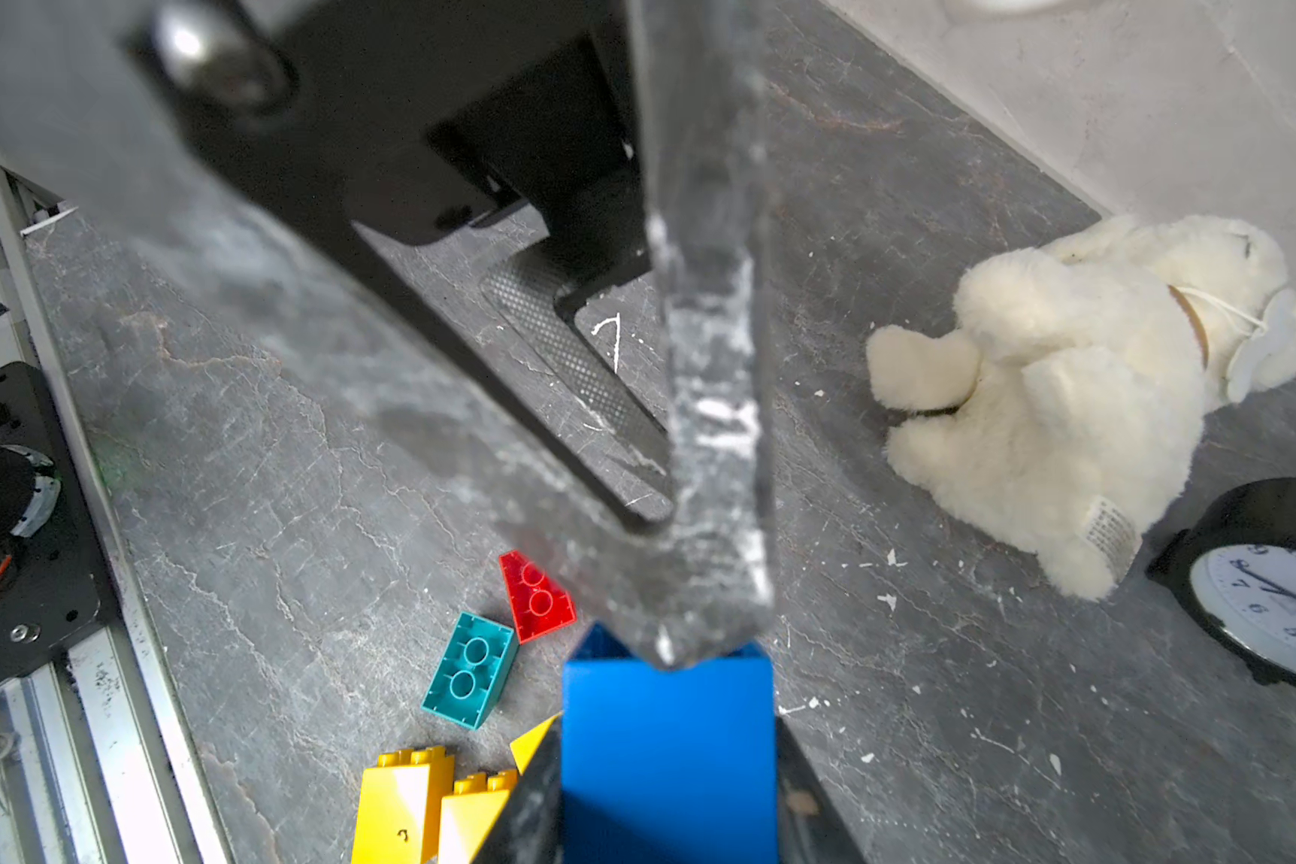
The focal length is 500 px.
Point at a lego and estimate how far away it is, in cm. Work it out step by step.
Location: (400, 800)
Opposite edges: (359, 804), (439, 815)
Apparent size = √((439 - 359)² + (815 - 804)²) = 81 px
Physical size ≈ 3.6 cm
Depth = focal length · physical size / apparent size = 500 · 3.6 / 81 = 22.2 cm
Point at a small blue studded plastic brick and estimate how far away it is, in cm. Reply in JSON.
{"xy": [465, 687], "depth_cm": 26.8}
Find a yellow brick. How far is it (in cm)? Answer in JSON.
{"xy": [470, 810], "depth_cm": 23.4}
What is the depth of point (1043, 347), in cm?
22.7
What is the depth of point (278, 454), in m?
0.330
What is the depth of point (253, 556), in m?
0.306
